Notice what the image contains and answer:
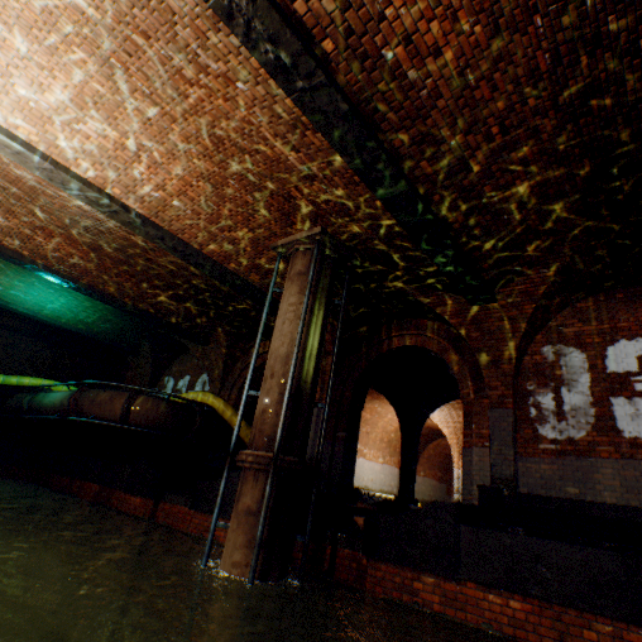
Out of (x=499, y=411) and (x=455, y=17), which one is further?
(x=499, y=411)

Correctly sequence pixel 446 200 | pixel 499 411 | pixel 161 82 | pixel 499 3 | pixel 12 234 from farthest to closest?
pixel 12 234, pixel 499 411, pixel 446 200, pixel 161 82, pixel 499 3

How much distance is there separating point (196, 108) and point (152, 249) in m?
4.73

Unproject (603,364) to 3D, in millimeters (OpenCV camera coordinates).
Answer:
(5517, 812, 7864)

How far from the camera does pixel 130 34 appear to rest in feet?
15.8

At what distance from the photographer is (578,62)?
4.29 m

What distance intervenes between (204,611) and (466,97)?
10440 millimetres

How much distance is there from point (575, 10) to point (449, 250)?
379 cm

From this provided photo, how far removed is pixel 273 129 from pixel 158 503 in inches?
404

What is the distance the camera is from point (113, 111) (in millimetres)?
6035

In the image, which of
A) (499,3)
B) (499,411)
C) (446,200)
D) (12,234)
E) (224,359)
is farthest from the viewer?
(224,359)

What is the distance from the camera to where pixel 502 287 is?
834cm

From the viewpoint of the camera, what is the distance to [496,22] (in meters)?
4.04

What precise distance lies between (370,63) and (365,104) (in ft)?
1.59

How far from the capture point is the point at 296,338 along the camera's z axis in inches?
296

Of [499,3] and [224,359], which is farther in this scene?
[224,359]

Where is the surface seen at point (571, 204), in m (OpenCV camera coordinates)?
(3.99, -1.88, 6.24)

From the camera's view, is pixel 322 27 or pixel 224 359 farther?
pixel 224 359

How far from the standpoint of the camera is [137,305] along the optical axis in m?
12.7

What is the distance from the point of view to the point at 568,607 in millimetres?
5214

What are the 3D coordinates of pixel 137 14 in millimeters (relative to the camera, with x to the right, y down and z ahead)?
(-2135, -3581, 4519)

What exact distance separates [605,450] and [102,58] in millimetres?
10153

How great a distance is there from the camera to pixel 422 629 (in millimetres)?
6129
